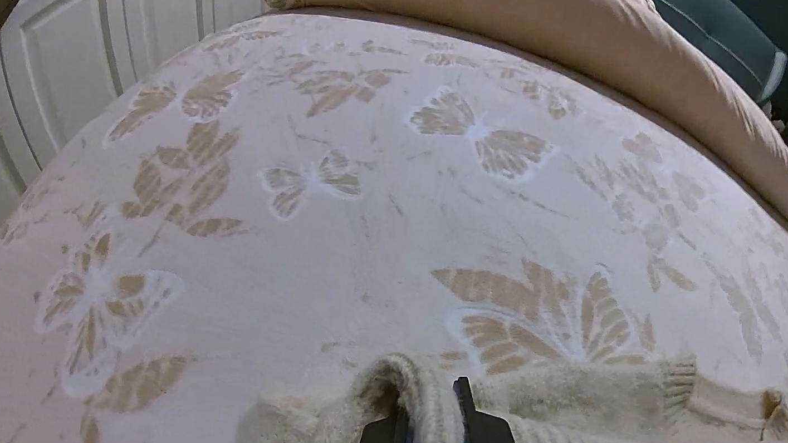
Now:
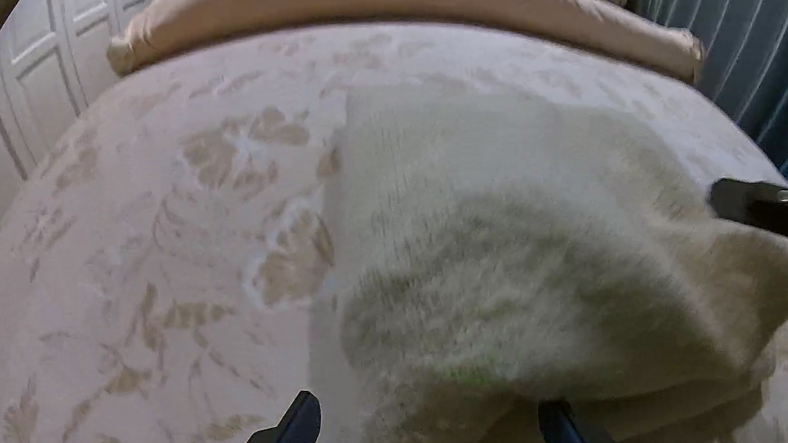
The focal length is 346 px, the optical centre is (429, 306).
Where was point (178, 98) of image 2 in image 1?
[398, 115]
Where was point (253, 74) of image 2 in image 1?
[528, 141]
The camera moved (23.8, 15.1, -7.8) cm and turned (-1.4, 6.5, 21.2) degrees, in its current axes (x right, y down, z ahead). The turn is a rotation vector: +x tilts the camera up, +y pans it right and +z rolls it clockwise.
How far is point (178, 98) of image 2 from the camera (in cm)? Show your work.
Same point in image 1: (398, 115)
Lens distortion: too large to triangulate
Depth ≈ 31.1 cm
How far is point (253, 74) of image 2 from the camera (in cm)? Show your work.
Same point in image 1: (528, 141)
Lens distortion: too large to triangulate
Depth ≈ 34.6 cm
